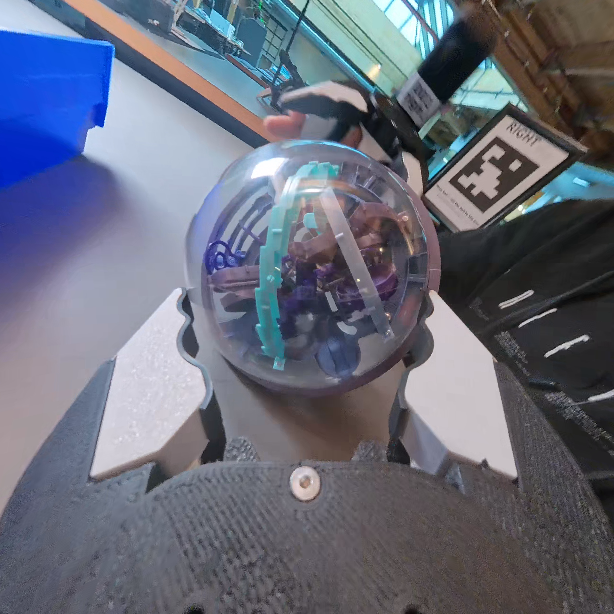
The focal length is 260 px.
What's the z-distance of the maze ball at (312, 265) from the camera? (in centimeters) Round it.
13

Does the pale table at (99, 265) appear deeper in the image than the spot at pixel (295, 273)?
Yes

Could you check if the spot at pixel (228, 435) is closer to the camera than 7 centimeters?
No

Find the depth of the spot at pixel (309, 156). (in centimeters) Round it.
13

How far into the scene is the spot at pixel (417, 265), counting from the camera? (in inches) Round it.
5

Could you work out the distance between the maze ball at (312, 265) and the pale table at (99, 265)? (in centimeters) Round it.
17

